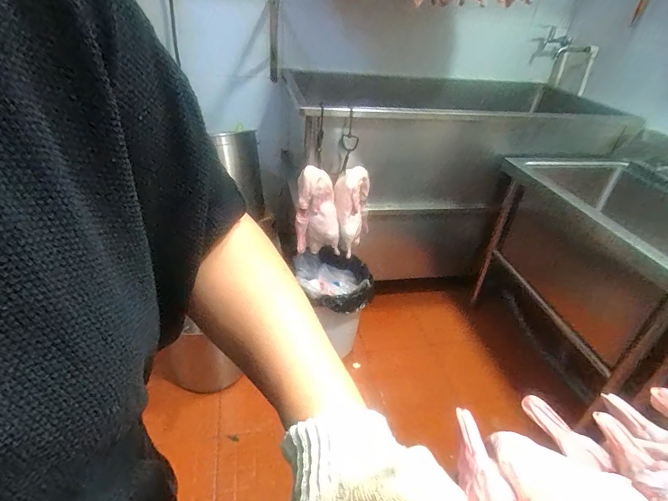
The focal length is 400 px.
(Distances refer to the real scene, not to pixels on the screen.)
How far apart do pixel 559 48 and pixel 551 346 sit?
1287 millimetres

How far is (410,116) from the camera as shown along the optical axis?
4.666ft

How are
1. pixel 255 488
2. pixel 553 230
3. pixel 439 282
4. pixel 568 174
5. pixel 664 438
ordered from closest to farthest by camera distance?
pixel 664 438 → pixel 255 488 → pixel 553 230 → pixel 568 174 → pixel 439 282

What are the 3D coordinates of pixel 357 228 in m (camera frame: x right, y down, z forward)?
(0.084, -0.077, 1.413)

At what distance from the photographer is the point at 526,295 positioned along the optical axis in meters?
1.625

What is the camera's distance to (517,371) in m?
1.566

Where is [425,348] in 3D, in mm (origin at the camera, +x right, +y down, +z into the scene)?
(407, 436, 1759)

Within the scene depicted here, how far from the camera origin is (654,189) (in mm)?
1368

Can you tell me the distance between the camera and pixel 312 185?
1.393 m

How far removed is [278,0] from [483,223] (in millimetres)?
1415

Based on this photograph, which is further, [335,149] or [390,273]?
[390,273]

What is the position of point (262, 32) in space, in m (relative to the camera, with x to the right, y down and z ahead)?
(-0.360, -1.098, 1.985)

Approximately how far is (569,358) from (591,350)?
89 millimetres

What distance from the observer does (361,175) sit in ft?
4.717

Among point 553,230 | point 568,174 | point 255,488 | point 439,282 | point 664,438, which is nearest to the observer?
point 664,438

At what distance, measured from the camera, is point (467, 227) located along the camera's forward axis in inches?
66.94

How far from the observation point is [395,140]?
5.175ft

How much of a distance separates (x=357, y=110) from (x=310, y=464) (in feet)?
4.272

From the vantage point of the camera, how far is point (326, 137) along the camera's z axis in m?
1.506

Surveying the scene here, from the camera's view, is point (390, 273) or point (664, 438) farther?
point (390, 273)

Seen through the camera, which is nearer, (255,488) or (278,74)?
(255,488)

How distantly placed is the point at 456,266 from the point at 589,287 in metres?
0.533

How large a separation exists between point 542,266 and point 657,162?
0.526 metres
